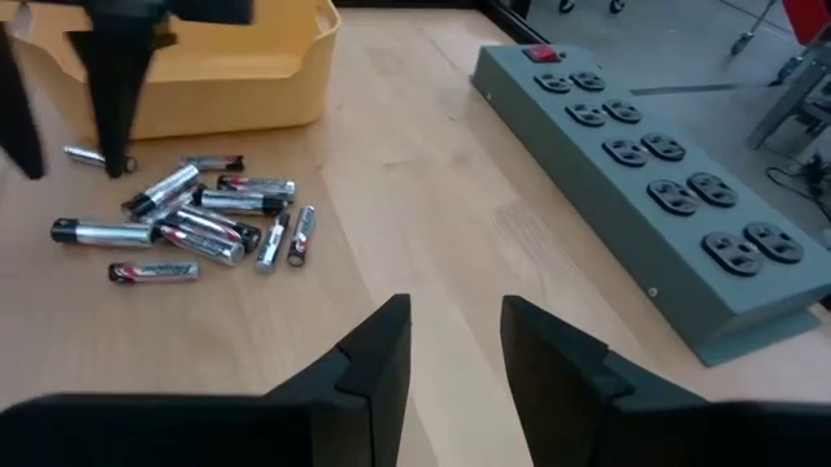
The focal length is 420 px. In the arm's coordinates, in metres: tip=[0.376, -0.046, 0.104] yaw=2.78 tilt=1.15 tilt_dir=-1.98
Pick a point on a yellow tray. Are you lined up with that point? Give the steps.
Yellow tray: pixel (238, 78)
Where the gripper would land if lowered straight down: (416, 453)
Error right in the picture: about -0.129 m
Error up in the picture: about 0.210 m
Picture right, in the arm's axes = (cos(yaw), sin(yaw)) = (cos(2.78), sin(2.78)) = (-0.935, 0.354)
Picture up, in the arm's axes = (-sin(yaw), cos(yaw)) = (-0.354, -0.935)
Move = error right * picture right + error up * picture up = -0.129 * (-0.935, 0.354) + 0.210 * (-0.354, -0.935) = (0.046, -0.242) m
Target = tip + move = (0.376, -0.046) + (0.046, -0.242) = (0.422, -0.288) m
Distance to move = sqrt(0.046^2 + (-0.242)^2) = 0.246 m
Lined up (within 0.02 m)? 0.246 >= 0.02, so no
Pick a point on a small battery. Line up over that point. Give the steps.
Small battery: pixel (127, 273)
Where the gripper would land if lowered straight down: (416, 453)
Error right in the picture: about -0.152 m
Error up in the picture: about 0.074 m
Picture right, in the arm's axes = (cos(yaw), sin(yaw)) = (cos(2.78), sin(2.78)) = (-0.935, 0.354)
Picture up, in the arm's axes = (-sin(yaw), cos(yaw)) = (-0.354, -0.935)
Move = error right * picture right + error up * picture up = -0.152 * (-0.935, 0.354) + 0.074 * (-0.354, -0.935) = (0.116, -0.123) m
Target = tip + move = (0.376, -0.046) + (0.116, -0.123) = (0.492, -0.169) m
Distance to move = sqrt(0.116^2 + (-0.123)^2) = 0.169 m
Already lined up (within 0.02 m)? 0.169 >= 0.02, so no
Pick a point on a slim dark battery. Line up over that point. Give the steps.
Slim dark battery: pixel (209, 162)
Where the gripper would land if lowered straight down: (416, 453)
Error right in the picture: about -0.144 m
Error up in the picture: about 0.171 m
Picture right, in the arm's axes = (cos(yaw), sin(yaw)) = (cos(2.78), sin(2.78)) = (-0.935, 0.354)
Picture up, in the arm's axes = (-sin(yaw), cos(yaw)) = (-0.354, -0.935)
Move = error right * picture right + error up * picture up = -0.144 * (-0.935, 0.354) + 0.171 * (-0.354, -0.935) = (0.074, -0.211) m
Target = tip + move = (0.376, -0.046) + (0.074, -0.211) = (0.450, -0.257) m
Distance to move = sqrt(0.074^2 + (-0.211)^2) = 0.224 m
Already lined up (within 0.02 m)? 0.224 >= 0.02, so no
